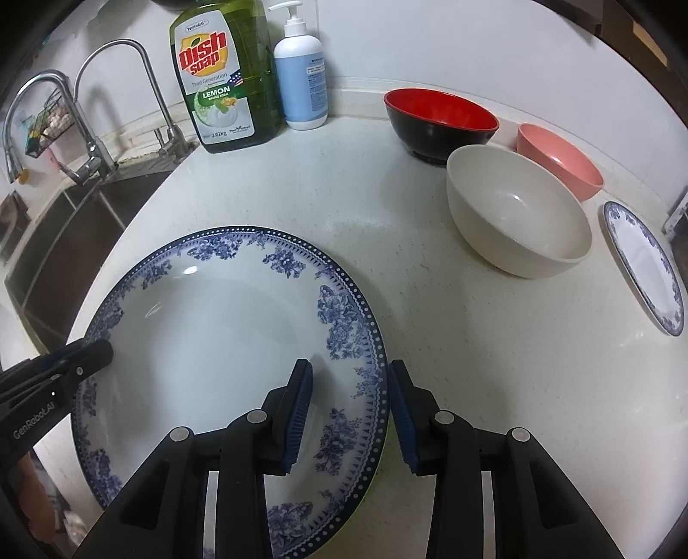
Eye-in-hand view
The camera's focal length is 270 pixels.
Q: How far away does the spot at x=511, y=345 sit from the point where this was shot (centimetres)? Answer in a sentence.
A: In this image, the depth of the spot at x=511, y=345 is roughly 14.8 centimetres.
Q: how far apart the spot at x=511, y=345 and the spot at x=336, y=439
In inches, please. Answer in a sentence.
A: Measured in 3D, the distance from the spot at x=511, y=345 to the spot at x=336, y=439 is 4.9 inches.
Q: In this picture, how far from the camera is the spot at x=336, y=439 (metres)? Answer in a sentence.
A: The spot at x=336, y=439 has a depth from the camera of 0.100 metres.
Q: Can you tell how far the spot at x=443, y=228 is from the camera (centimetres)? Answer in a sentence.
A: The z-distance from the camera to the spot at x=443, y=228 is 19.8 centimetres.
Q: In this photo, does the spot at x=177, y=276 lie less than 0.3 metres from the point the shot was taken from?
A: yes
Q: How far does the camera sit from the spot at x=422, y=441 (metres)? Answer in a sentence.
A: The camera sees the spot at x=422, y=441 at a depth of 0.068 metres.
